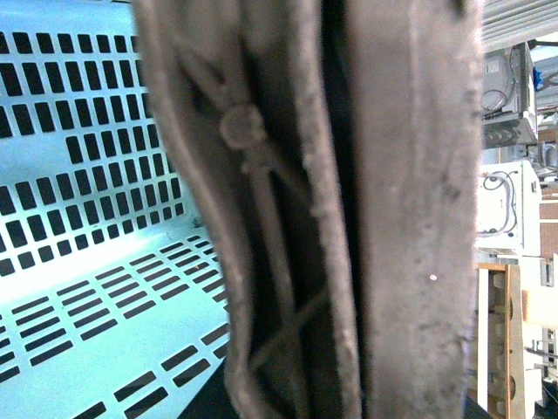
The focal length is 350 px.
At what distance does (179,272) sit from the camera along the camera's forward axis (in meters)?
0.297

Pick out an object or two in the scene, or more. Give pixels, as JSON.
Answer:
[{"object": "handles", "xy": [393, 219]}]

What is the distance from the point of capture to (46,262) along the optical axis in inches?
10.73
